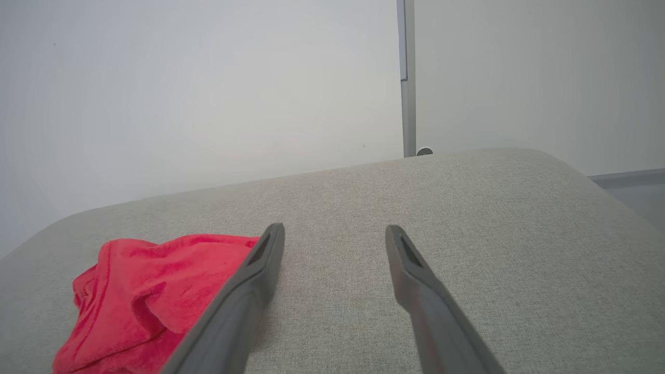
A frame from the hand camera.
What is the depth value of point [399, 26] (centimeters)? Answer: I'd estimate 53.8cm.
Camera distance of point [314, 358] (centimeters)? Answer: It's 21.1cm away.
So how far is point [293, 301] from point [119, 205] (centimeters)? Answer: ~52.2cm
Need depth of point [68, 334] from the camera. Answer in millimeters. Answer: Roughly 273mm from the viewpoint.
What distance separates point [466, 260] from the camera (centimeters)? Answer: That's 25.5cm.
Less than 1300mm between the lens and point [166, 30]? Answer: Yes
